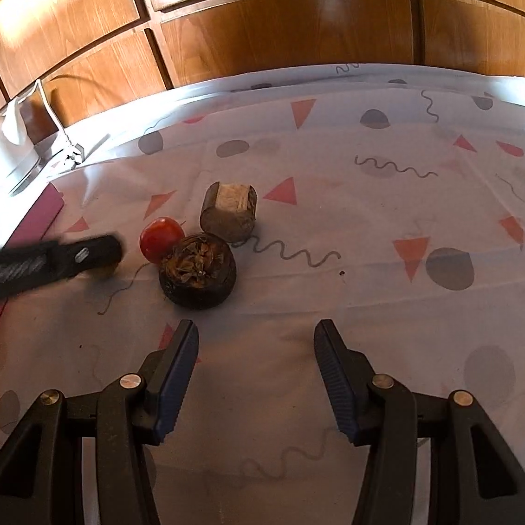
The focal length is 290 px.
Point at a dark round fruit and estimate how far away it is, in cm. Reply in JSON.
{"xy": [198, 274], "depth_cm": 13.7}
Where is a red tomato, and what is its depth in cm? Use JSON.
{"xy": [159, 236], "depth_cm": 16.5}
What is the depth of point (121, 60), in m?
0.346
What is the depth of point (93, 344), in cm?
13.8
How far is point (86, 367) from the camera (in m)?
0.128
